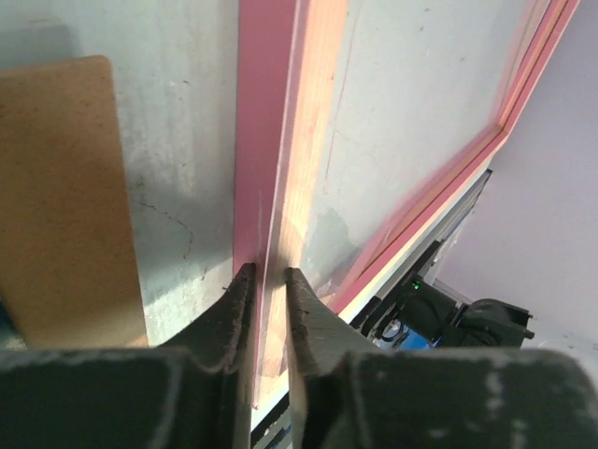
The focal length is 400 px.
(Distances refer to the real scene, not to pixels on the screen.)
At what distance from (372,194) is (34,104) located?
8.07 inches

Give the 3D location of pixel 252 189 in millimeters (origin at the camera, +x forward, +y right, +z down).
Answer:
(128, -15, -11)

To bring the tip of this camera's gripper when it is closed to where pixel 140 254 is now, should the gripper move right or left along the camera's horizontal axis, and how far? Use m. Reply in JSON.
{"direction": "left", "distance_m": 0.036}

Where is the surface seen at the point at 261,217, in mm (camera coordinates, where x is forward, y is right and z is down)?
(131, -13, -2)

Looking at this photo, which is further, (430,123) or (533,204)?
(533,204)

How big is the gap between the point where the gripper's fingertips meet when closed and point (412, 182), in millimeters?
200

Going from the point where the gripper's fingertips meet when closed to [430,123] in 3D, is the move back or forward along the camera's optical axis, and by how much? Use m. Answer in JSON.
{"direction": "forward", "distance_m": 0.126}

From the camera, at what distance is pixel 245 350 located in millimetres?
73

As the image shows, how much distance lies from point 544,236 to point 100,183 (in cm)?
77.9

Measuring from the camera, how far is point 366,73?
0.546ft

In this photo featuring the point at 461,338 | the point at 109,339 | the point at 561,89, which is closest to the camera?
the point at 109,339

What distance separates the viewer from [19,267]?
76 millimetres

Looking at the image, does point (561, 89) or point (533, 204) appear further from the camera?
point (533, 204)

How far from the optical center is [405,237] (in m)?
0.35

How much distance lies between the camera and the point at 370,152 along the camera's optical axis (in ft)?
0.70

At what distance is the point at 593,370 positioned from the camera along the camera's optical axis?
0.42 meters

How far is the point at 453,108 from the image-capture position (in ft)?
1.00

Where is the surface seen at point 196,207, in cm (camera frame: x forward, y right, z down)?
(12.1, -3.1, -0.5)

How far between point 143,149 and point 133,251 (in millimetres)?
26

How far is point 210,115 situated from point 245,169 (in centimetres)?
2.3

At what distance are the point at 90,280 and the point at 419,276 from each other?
49.4 cm

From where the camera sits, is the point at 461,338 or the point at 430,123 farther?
the point at 461,338

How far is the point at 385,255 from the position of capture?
340mm

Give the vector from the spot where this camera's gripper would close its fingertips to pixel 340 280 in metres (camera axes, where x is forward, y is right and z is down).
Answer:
(0.135, 0.038, 0.021)

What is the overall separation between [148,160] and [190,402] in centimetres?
7.5

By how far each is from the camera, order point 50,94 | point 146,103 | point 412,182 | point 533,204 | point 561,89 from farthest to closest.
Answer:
point 533,204 > point 561,89 > point 412,182 > point 146,103 > point 50,94

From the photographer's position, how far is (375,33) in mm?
156
